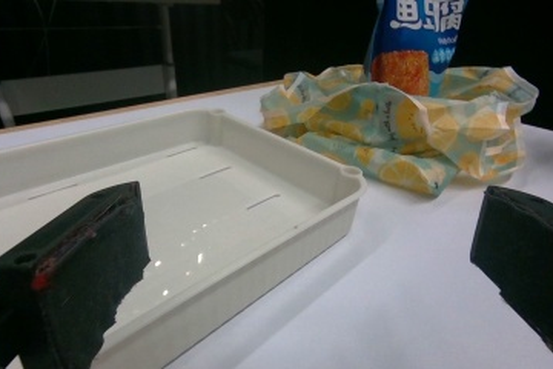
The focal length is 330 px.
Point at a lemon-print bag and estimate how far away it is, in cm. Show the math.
Pixel: (415, 139)
Edge pixels: (264, 127), (519, 132)
Apparent span = √((519 − 264)² + (132 − 127)²) = 255 px
Actual span ≈ 26.1 cm
Distance = focal length × actual span / apparent span = 330 × 26.1 / 255 = 33.8 cm
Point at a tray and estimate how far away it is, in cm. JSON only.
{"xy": [249, 200], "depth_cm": 26.9}
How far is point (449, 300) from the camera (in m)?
0.193
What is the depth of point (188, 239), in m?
0.227
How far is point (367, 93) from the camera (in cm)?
31.3
